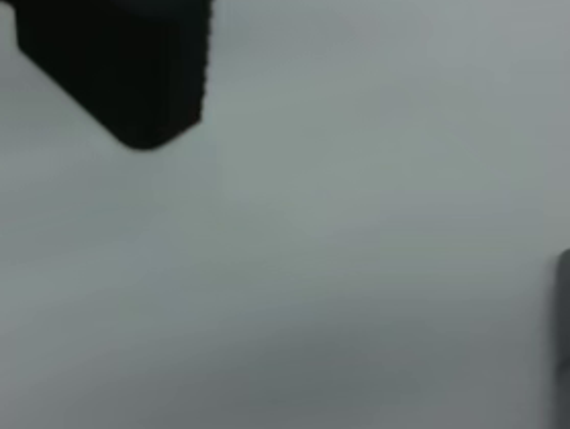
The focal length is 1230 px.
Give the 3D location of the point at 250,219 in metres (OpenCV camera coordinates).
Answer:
(-0.008, 0.001, 0.301)

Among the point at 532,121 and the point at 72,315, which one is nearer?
the point at 72,315

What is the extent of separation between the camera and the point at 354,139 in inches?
12.57

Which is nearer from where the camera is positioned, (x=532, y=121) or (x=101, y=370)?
(x=101, y=370)

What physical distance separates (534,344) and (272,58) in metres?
0.121

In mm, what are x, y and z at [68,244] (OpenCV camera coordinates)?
(-53, 7, 300)

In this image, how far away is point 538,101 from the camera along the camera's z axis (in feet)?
1.066

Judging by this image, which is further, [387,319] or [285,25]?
[285,25]

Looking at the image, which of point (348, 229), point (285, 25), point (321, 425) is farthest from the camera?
point (285, 25)

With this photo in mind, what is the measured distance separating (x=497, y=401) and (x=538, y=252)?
0.044 meters

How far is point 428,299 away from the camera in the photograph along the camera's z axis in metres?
0.279

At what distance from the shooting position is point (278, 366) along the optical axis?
26.8 centimetres

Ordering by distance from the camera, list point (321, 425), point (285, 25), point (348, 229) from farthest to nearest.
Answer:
1. point (285, 25)
2. point (348, 229)
3. point (321, 425)

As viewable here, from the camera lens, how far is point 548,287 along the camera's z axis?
11.00 inches

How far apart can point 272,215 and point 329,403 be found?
0.191 feet

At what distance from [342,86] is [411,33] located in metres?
0.030

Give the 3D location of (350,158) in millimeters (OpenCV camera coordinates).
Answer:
(17, -14, 314)

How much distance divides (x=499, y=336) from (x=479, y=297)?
0.012 metres

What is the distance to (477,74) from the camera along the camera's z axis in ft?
1.100

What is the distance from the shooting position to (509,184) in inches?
11.95

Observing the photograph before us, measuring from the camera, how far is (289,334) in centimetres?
27.4

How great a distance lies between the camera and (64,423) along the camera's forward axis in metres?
0.262
